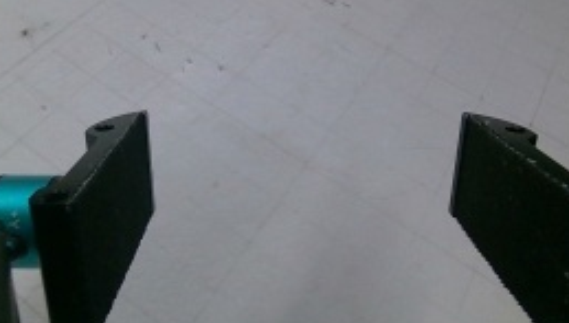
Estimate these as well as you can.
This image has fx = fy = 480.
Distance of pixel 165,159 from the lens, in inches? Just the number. 7.3
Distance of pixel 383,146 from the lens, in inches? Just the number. 8.0
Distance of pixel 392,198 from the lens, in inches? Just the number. 7.5
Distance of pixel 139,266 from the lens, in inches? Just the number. 6.4
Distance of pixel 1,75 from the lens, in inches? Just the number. 7.5
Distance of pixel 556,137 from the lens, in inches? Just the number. 8.7
